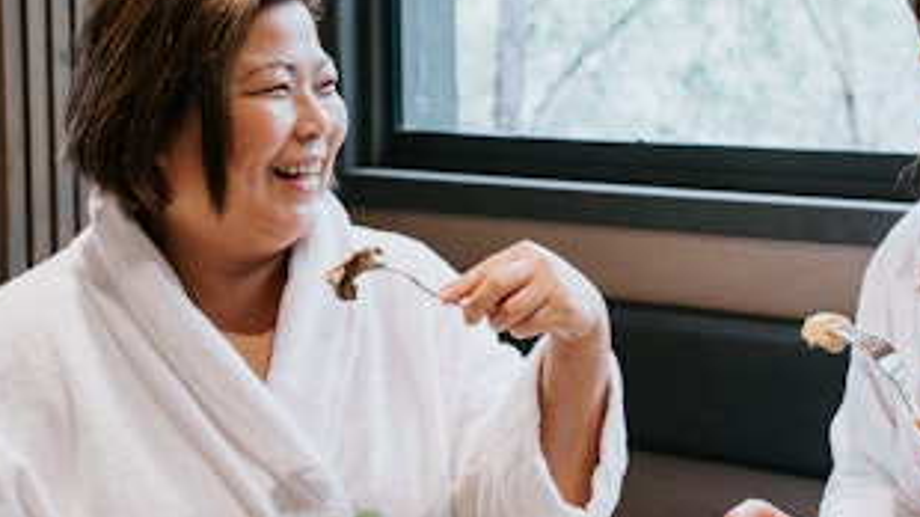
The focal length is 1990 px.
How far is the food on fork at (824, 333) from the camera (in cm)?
164.7
